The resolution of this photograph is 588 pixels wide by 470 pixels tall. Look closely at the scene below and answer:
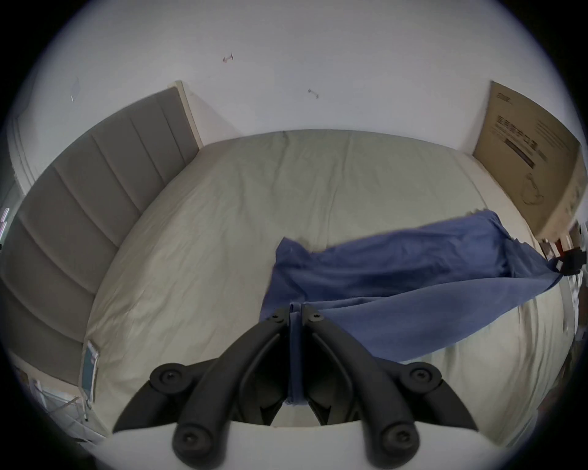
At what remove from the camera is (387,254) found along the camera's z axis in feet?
0.830

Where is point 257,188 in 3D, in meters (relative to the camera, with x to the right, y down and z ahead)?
(-0.089, -0.116, 0.410)

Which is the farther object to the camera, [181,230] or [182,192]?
[182,192]

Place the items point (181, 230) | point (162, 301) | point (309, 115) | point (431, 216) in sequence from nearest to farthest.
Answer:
point (162, 301) < point (431, 216) < point (181, 230) < point (309, 115)

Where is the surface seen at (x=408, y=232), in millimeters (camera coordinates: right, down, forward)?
(205, -7, 269)

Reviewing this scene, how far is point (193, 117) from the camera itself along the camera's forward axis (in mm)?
638

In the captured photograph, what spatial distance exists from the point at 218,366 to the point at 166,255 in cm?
35.9

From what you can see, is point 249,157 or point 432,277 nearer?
point 432,277

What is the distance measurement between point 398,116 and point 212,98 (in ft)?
2.769

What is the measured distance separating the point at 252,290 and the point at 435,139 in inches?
39.52

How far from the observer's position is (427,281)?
0.705 ft

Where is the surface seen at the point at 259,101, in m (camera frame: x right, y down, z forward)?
(-0.150, -0.583, 0.599)

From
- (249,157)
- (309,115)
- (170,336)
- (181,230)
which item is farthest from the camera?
(309,115)

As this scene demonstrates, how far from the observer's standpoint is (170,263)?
0.295 metres

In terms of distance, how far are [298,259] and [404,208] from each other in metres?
0.254

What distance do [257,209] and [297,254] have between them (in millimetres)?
148

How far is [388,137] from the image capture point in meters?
0.587

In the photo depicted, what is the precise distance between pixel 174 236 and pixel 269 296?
27.4cm

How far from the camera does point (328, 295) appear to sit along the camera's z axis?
0.745ft

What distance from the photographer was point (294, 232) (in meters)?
0.312

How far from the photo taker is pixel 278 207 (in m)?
0.358

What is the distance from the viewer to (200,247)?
31.2 centimetres
